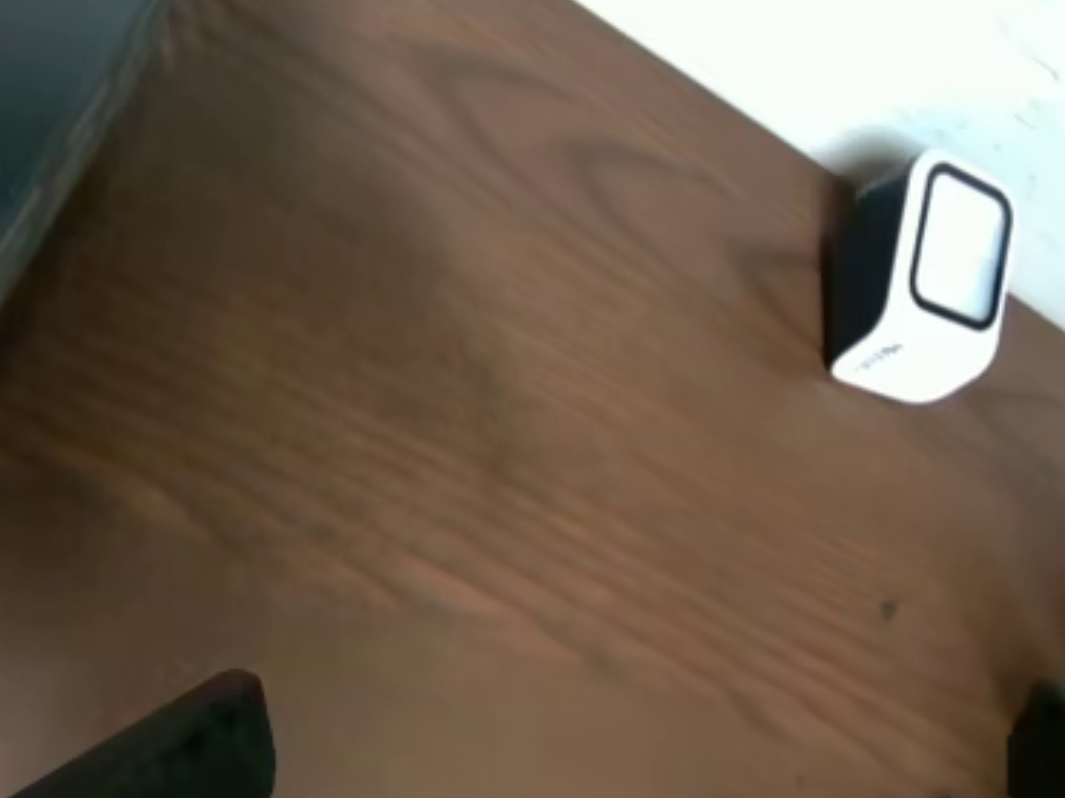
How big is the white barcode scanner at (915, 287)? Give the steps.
Physical size: about 14.3 cm
Edges: (901, 401), (932, 153)
Size in the image = sqrt((932 - 901)^2 + (401 - 153)^2) = 250 px
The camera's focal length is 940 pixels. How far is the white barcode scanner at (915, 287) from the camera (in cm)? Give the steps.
Distance = focal length * physical size / size in the image = 940 * 14.3 / 250 = 53.8 cm
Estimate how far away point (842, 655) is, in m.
0.49
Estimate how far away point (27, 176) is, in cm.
18.6
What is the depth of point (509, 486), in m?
0.41
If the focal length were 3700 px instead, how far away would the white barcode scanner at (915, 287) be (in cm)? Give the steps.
Distance = focal length * physical size / size in the image = 3700 * 14.3 / 250 = 211.6 cm
